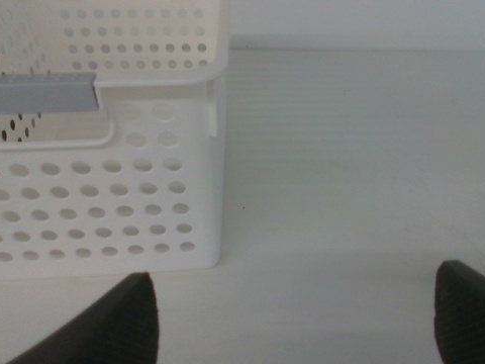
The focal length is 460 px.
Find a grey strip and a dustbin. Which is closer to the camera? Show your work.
Grey strip: pixel (28, 94), depth ≈ 19.7 cm
Dustbin: pixel (84, 211), depth ≈ 25.9 cm
Compare the depths: 19.7 < 25.9
Closer: grey strip
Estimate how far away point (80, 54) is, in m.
0.453
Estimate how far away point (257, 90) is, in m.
0.511
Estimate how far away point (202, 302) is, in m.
0.277
